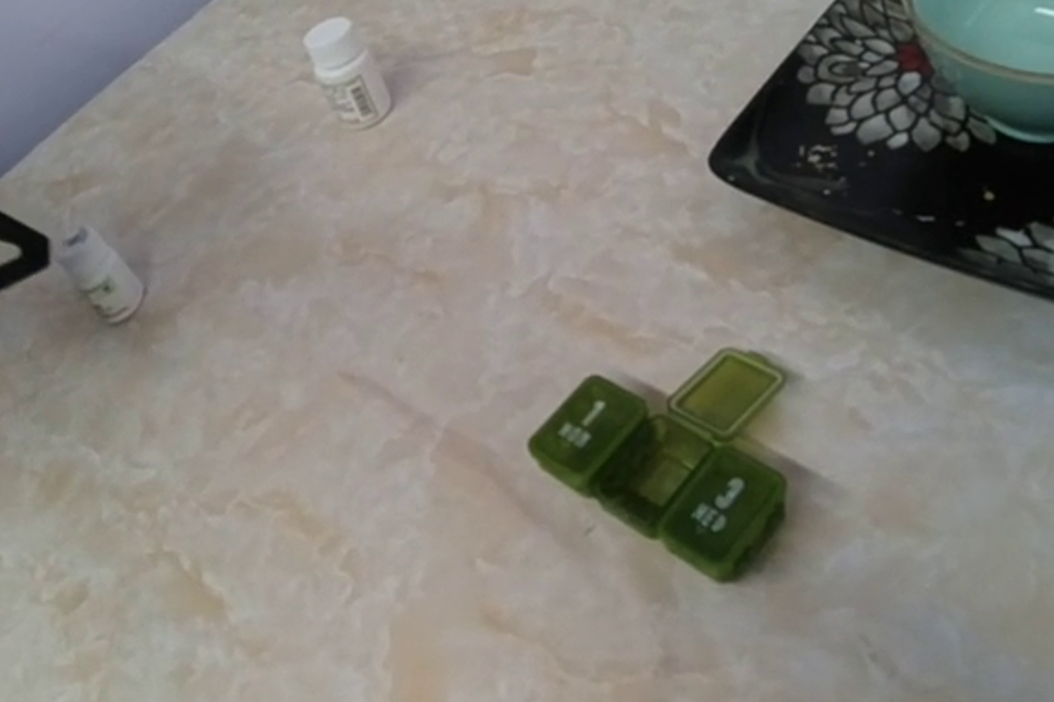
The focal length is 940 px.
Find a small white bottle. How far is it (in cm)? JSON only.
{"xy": [349, 76], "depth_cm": 50.1}
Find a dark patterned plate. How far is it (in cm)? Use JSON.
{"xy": [858, 140], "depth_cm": 39.6}
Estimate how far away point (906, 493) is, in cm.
30.5
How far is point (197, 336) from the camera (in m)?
0.465
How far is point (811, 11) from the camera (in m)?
0.478
